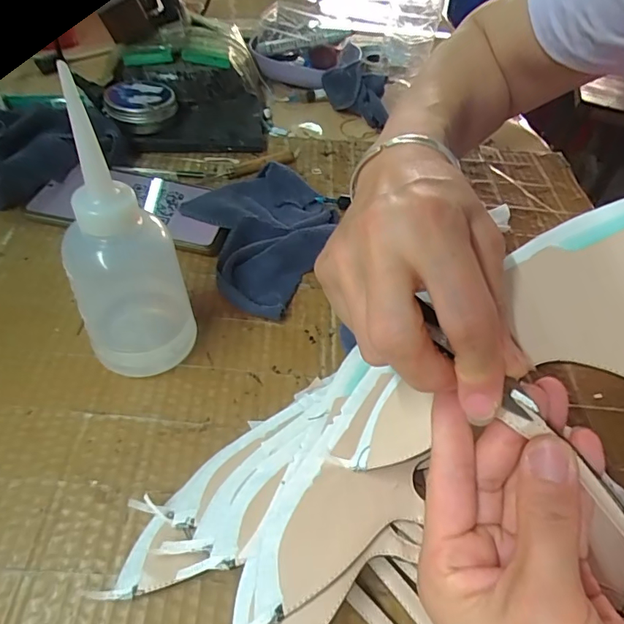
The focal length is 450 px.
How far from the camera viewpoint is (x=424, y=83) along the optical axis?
0.937 ft

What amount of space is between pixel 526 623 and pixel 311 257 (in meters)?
0.264

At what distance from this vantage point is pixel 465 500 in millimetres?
178

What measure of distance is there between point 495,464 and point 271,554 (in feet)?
0.344

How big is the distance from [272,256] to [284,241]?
1.5cm

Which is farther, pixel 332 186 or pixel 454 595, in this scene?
pixel 332 186

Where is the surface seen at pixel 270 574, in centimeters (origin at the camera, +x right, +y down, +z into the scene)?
(-1.8, 11.3, 19.6)

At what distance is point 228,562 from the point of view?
20.8 cm

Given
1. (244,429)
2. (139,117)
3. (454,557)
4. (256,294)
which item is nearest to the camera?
(454,557)

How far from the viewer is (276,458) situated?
0.243 metres

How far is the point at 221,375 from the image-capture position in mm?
298

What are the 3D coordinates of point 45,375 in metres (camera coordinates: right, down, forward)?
(-0.169, 0.040, 0.289)

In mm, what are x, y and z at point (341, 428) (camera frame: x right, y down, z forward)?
(16, 65, 251)

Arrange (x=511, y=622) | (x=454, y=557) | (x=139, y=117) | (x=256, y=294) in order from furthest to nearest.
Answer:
(x=139, y=117)
(x=256, y=294)
(x=454, y=557)
(x=511, y=622)

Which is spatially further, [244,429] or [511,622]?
[244,429]

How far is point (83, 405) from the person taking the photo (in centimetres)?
27.6

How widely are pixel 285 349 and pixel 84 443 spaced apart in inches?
5.27

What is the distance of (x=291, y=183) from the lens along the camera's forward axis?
40.9 cm

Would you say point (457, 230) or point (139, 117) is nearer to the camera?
point (457, 230)

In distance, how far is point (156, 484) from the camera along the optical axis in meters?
0.249

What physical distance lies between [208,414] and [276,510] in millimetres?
83

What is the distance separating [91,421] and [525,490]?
23.2 cm

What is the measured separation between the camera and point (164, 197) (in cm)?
39.3
